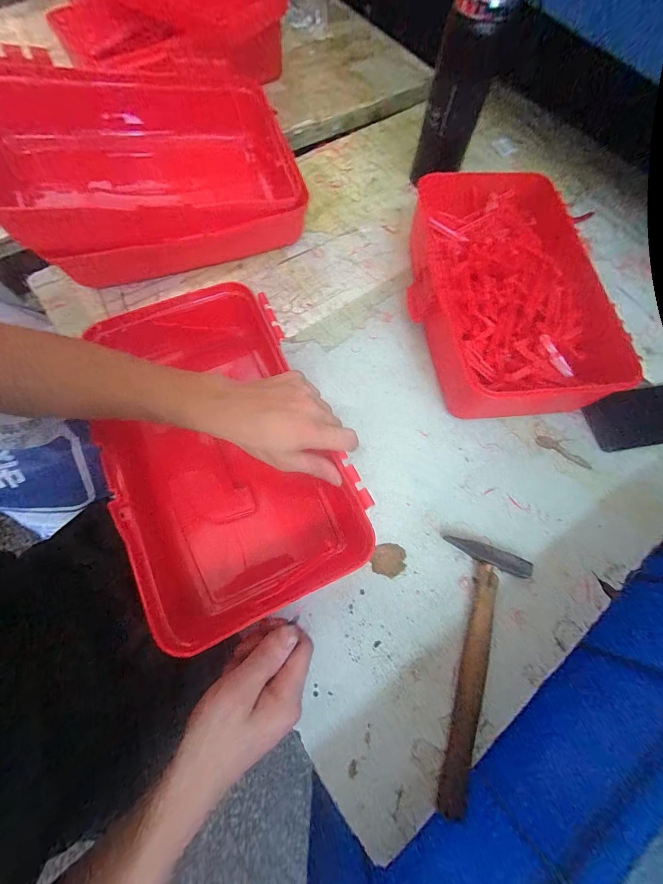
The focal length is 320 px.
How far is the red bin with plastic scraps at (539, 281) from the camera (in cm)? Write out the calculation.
Endpoints: (525, 172), (525, 416)
Actual span ≈ 33.3 cm
Apparent span = 416 − 172 = 244 px
Depth = focal length × actual span / apparent span = 320 × 33.3 / 244 = 43.7 cm
